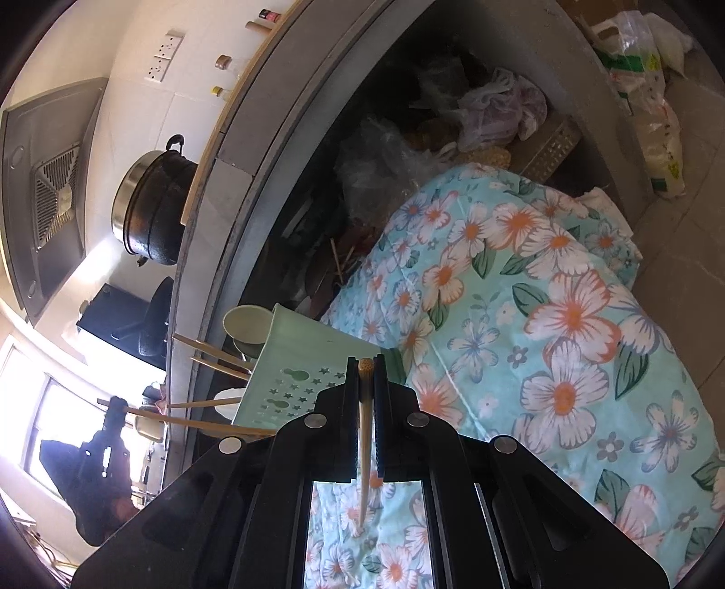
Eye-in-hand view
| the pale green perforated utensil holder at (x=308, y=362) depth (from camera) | 23.6cm |
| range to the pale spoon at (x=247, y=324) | 25.5cm |
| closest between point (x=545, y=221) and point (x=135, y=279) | point (x=545, y=221) |
